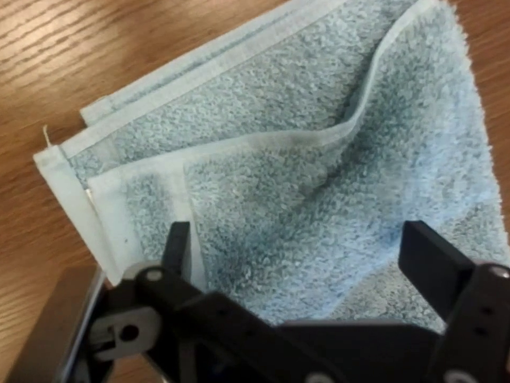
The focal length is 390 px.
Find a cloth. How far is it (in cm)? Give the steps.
Position in the image: (299, 139)
Endpoints: (36, 164), (491, 164)
Size in pixels = 491 − 36 = 455 px
Actual size ≈ 22.1 cm
Distance = focal length × actual size ÷ size in pixels = 390 × 22.1 ÷ 455 = 18.9 cm
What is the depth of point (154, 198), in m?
0.190
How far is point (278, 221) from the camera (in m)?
0.195
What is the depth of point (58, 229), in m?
0.196
